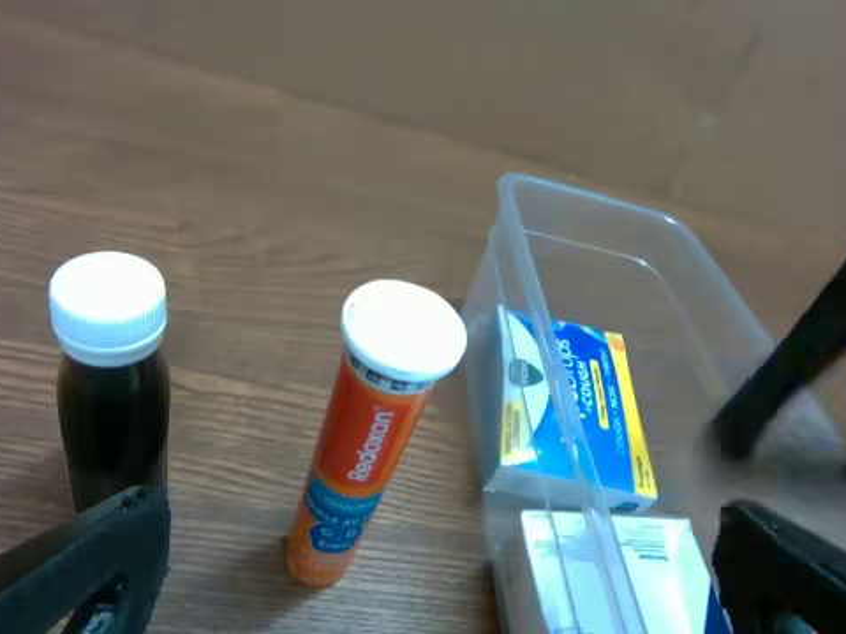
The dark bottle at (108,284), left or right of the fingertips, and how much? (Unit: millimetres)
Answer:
left 92
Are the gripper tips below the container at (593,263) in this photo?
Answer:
yes
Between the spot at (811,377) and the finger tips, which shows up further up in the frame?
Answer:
the spot at (811,377)
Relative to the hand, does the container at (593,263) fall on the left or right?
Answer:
right
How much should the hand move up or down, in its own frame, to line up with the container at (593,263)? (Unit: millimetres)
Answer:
down 57
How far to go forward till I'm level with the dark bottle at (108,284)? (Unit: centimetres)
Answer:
8
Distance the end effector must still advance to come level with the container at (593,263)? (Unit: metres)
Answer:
0.27
